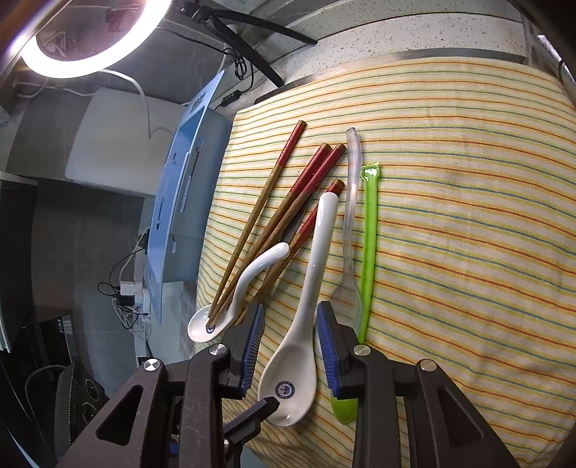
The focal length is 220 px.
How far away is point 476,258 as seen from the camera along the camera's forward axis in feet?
0.267

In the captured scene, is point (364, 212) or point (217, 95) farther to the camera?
point (217, 95)

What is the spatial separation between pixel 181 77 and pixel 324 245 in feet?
1.815

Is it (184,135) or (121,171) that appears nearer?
(184,135)

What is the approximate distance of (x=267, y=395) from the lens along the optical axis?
14.2 centimetres

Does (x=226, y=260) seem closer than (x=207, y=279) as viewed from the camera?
Yes

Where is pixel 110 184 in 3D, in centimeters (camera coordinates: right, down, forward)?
(-47.3, -17.5, 42.8)

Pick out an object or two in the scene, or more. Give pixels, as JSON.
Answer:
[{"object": "ring light", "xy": [73, 65]}]

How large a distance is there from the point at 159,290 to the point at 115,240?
636 millimetres

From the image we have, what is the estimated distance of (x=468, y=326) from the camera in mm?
79

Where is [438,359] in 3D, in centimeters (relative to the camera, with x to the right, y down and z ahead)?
(7.7, 5.6, 8.6)

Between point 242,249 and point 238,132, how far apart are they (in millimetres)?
158

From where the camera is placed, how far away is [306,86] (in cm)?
17.7

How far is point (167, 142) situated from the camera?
49.9 cm

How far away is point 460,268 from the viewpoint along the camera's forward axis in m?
0.087

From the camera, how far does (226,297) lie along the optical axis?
8.30 inches

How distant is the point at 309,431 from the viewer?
0.131 metres

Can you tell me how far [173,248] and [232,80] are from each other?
377 mm
